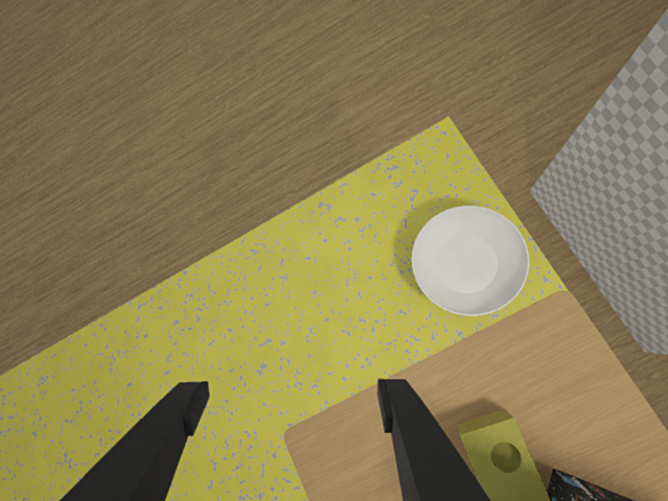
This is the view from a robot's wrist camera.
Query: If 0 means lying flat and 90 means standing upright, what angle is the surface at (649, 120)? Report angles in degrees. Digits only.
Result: 90
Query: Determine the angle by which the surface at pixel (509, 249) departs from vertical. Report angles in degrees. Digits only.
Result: 44
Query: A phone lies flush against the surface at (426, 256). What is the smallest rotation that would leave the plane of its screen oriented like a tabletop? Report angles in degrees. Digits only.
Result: 44
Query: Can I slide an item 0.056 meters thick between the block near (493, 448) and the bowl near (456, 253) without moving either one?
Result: yes
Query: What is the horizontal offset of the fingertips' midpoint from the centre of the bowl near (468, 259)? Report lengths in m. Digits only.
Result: 0.126
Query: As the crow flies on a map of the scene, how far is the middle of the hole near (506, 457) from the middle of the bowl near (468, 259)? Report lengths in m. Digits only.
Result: 0.199
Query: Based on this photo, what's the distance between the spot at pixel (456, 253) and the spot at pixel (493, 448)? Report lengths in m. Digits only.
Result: 0.210
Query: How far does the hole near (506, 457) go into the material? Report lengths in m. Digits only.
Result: 0.014
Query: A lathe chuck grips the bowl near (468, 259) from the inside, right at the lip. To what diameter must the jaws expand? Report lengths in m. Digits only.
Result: 0.120
